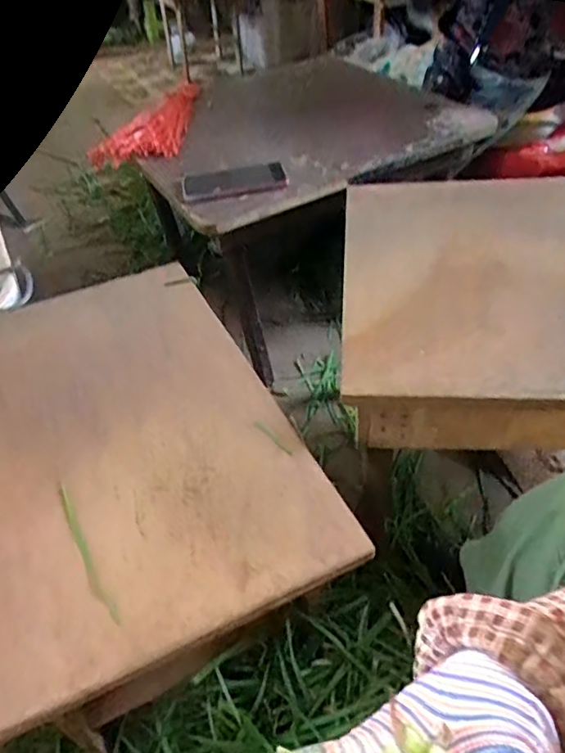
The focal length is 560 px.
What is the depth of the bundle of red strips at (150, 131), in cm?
109.8
